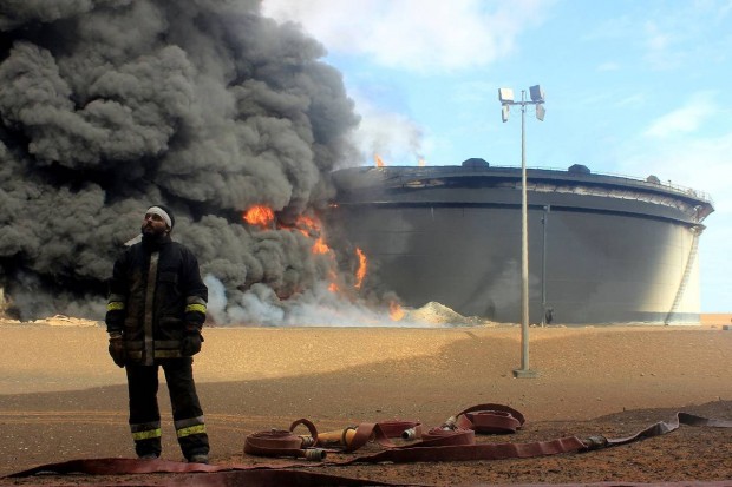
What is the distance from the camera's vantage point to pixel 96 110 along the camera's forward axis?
90.9ft

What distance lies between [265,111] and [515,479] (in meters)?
30.7

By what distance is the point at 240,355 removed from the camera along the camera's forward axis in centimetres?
1759

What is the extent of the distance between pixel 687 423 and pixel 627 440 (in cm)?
184

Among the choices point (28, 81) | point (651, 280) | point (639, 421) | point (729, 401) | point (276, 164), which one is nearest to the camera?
point (639, 421)

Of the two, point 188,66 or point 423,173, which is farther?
point 423,173

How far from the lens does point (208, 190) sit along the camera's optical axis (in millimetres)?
30016

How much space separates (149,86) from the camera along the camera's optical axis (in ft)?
92.9

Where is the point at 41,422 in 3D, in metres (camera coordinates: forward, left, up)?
(9.44, 4.04, -2.24)

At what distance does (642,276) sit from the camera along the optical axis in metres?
37.9

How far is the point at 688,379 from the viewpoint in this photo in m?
16.0

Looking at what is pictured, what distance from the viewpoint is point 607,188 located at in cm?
3716

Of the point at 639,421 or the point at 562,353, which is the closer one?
the point at 639,421

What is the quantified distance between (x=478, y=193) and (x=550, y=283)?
538 cm

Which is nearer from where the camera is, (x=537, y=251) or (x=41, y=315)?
(x=41, y=315)

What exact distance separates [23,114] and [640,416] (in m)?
24.5

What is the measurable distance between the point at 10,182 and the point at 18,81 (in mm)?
3675

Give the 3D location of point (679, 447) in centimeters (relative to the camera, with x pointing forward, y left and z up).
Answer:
(554, -229, -149)

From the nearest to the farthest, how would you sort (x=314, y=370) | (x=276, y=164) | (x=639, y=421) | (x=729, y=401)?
(x=639, y=421) → (x=729, y=401) → (x=314, y=370) → (x=276, y=164)

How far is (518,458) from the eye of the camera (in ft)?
17.4

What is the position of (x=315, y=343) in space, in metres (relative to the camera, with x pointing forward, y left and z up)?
(18.42, 1.22, -2.44)

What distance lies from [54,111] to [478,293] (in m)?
19.5

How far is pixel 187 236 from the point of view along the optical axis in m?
28.7
